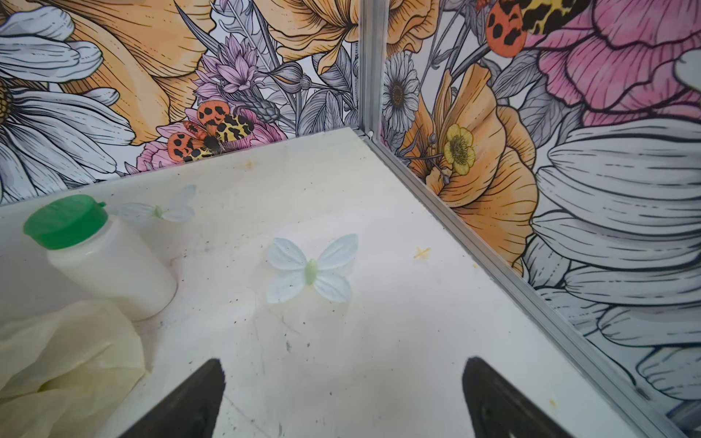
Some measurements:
Tell me how the hand must move, in its own frame, to be at the green cap located at column 67, row 222. Answer in centimeters. Number only. Positive means left and up and forward.
Answer: +18.8, +1.7, +9.5
